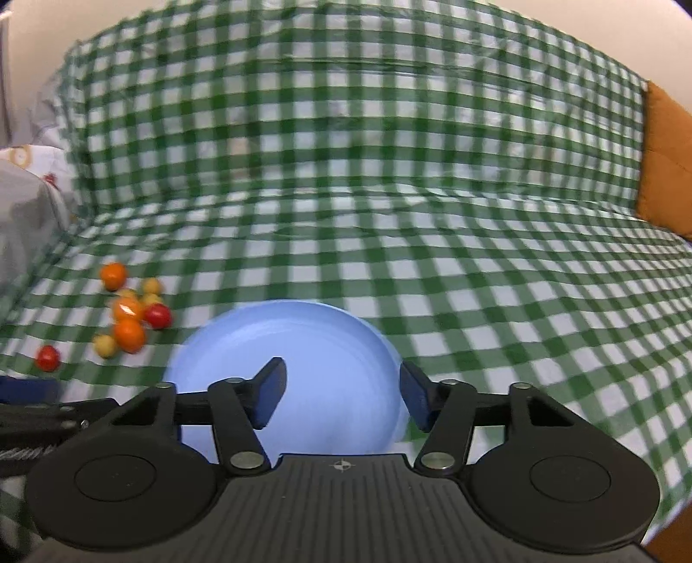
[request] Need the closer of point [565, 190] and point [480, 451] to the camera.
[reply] point [480, 451]
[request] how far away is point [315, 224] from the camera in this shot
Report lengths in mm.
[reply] 479
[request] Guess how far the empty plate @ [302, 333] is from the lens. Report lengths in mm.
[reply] 313
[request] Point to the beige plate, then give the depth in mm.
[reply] not in view
